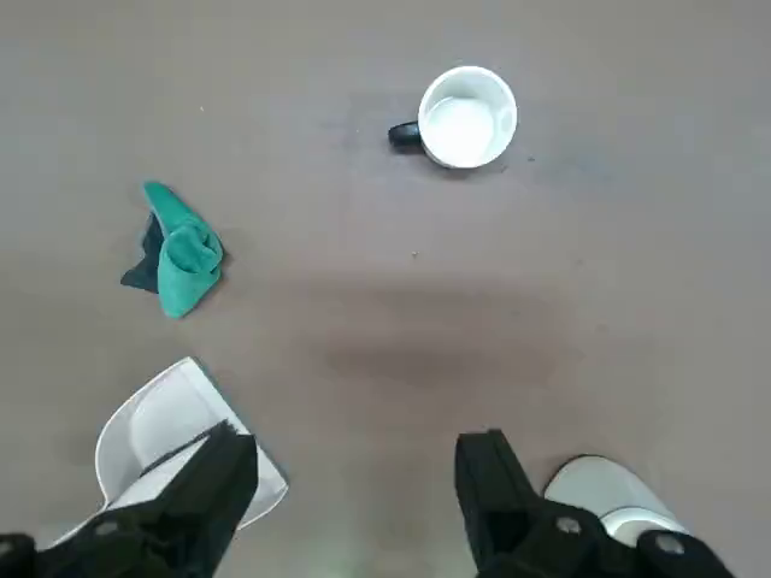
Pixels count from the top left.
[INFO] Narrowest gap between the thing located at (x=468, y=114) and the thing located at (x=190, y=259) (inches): 9.1
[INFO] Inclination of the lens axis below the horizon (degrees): 78
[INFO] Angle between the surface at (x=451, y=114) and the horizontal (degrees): 6
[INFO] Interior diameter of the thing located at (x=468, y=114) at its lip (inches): 3.5
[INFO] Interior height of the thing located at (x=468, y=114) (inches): 2.8
